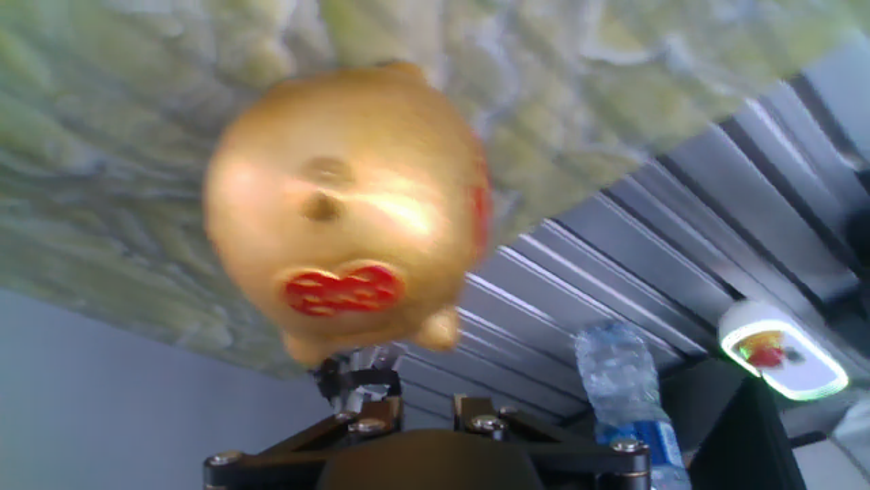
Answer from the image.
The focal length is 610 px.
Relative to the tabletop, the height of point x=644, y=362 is 0.038 m.
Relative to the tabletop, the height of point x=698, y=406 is 0.022 m.
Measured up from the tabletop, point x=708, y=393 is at 0.022 m.
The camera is 0.270 m above the tabletop.
